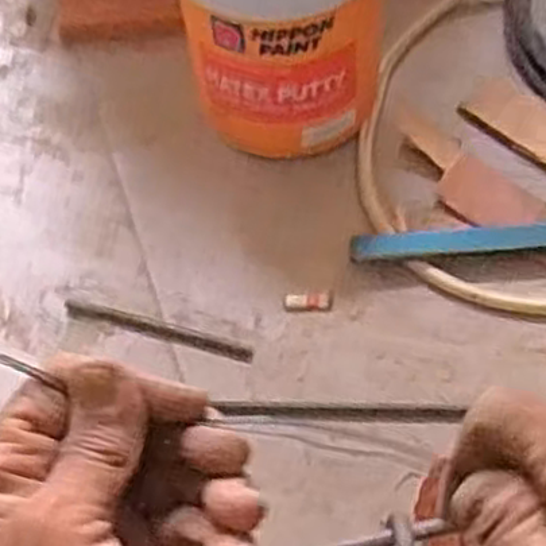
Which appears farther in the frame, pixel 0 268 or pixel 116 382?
pixel 0 268

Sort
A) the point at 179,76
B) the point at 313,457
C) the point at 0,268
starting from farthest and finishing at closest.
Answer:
the point at 179,76 > the point at 0,268 > the point at 313,457

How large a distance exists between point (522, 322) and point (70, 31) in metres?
0.460

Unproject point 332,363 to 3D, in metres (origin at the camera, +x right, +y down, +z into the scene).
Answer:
(0.042, 0.064, 0.672)

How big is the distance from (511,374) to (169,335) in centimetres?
24.4

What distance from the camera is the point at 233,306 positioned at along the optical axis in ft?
2.285

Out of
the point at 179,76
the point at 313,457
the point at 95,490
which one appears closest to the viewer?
the point at 95,490

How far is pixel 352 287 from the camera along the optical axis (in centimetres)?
70.0

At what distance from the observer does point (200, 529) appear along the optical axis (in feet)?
0.943

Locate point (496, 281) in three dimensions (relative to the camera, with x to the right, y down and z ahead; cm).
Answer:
(16.4, 0.6, 69.9)

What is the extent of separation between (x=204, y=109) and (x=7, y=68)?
0.593 ft

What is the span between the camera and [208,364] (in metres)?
0.671

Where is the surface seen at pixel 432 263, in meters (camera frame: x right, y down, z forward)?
(0.117, -0.006, 0.705)

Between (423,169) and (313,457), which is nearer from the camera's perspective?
(313,457)

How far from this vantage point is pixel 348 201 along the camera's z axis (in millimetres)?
737

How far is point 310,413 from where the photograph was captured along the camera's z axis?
0.653 m

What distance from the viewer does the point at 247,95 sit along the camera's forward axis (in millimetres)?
716

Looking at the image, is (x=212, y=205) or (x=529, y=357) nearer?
(x=529, y=357)

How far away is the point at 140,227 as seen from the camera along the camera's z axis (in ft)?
2.408

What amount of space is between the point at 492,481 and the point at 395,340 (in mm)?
392

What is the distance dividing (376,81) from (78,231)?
10.69 inches

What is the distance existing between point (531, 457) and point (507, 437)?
0.010 metres

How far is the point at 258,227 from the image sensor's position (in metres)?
0.728
